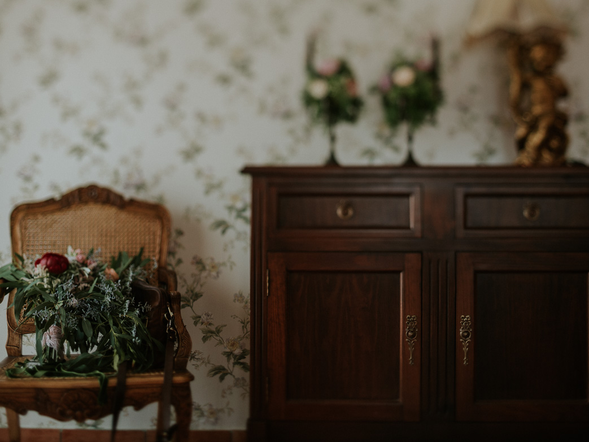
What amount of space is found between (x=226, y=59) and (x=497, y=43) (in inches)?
51.3

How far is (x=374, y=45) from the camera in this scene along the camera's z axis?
2.08m

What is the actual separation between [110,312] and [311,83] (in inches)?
48.1

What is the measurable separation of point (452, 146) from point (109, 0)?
1.78 metres

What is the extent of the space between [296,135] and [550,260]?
1196 millimetres

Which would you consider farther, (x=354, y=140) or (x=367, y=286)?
(x=354, y=140)

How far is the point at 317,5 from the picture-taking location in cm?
208

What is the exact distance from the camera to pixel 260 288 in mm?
1582

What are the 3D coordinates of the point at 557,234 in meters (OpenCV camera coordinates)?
(0.95, 0.05, 1.55)

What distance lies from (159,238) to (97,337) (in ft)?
1.72

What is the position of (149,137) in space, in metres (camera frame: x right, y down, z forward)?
(-0.69, -0.40, 2.09)

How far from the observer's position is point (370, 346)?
1575mm

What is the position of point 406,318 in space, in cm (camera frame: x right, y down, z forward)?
(41, 35, 156)

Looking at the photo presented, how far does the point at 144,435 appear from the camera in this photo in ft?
6.76

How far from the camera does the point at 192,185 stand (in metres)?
2.09

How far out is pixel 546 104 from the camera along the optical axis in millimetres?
1867

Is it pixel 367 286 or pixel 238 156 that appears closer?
pixel 367 286

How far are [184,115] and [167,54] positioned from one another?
0.30 meters

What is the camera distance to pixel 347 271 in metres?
1.58

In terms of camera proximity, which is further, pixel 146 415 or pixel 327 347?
pixel 146 415

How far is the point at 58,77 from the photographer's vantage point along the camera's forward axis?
210 centimetres
